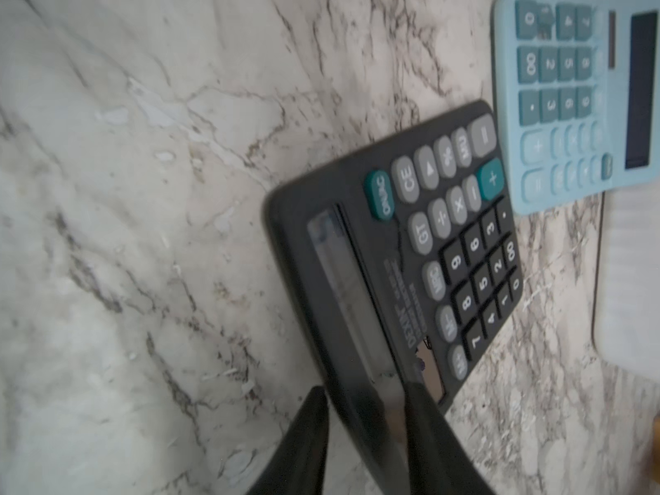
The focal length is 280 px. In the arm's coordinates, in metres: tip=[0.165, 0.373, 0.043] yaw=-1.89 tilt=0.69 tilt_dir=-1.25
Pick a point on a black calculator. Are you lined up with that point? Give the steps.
Black calculator: at (392, 227)
Where the gripper would land if lowered vertically: (362, 403)
Error right in the image ≈ 0.016 m
Error up in the image ≈ 0.056 m
Image right, in the arm's axes = (cos(yaw), sin(yaw)) = (cos(-1.89), sin(-1.89)) = (-0.314, -0.949)
Image up, in the arm's axes = (-sin(yaw), cos(yaw)) = (0.949, -0.314)
Move = error right * image right + error up * image up = 0.016 * (-0.314, -0.949) + 0.056 * (0.949, -0.314) = (0.048, -0.033) m
New position = tip + move = (0.165, 0.373) + (0.048, -0.033) = (0.213, 0.340) m
Distance to move = sqrt(0.048^2 + (-0.033)^2) = 0.058 m
Lined up (within 0.02 m)? 0.058 >= 0.02, so no
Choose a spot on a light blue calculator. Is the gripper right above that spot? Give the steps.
Light blue calculator: at (582, 59)
Where the gripper would land if lowered vertically: (362, 403)
Error right in the image ≈ 0.159 m
Error up in the image ≈ 0.153 m
Image right, in the arm's axes = (cos(yaw), sin(yaw)) = (cos(-1.89), sin(-1.89)) = (-0.314, -0.949)
Image up, in the arm's axes = (-sin(yaw), cos(yaw)) = (0.949, -0.314)
Move = error right * image right + error up * image up = 0.159 * (-0.314, -0.949) + 0.153 * (0.949, -0.314) = (0.095, -0.199) m
New position = tip + move = (0.165, 0.373) + (0.095, -0.199) = (0.260, 0.174) m
Distance to move = sqrt(0.095^2 + (-0.199)^2) = 0.221 m
Lined up (within 0.02 m)? 0.221 >= 0.02, so no
